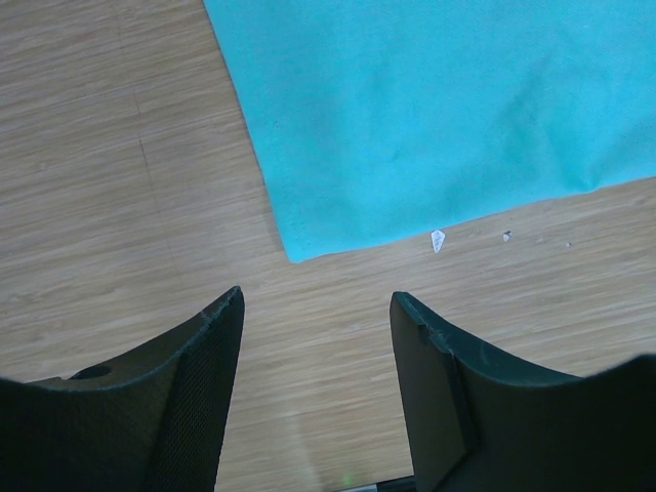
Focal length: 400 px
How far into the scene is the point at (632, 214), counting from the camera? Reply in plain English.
Somewhere near 10.5 in.
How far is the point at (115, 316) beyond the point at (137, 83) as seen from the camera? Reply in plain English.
I'd say 2.3 in.
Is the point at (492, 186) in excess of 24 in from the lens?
No
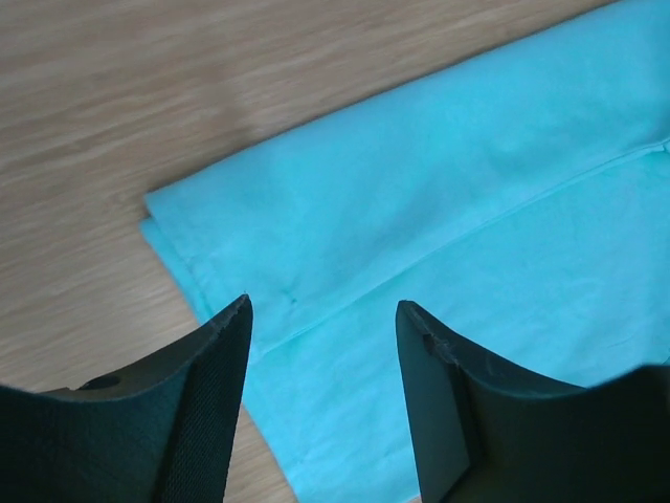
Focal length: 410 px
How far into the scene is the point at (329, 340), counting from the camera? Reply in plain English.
Somewhere near 11.8 in.
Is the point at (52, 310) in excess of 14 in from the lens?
No
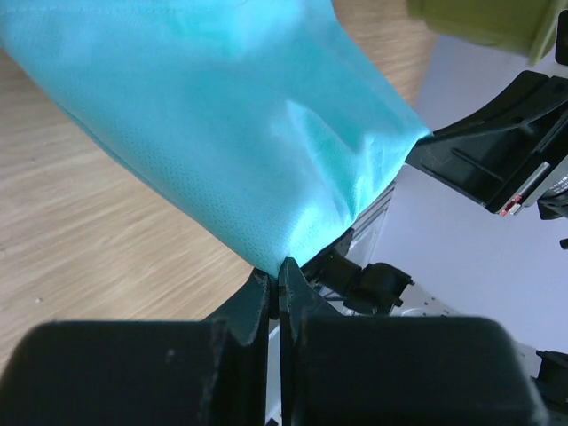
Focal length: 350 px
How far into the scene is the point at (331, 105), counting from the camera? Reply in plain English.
Somewhere near 8.6 in.
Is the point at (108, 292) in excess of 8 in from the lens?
Yes
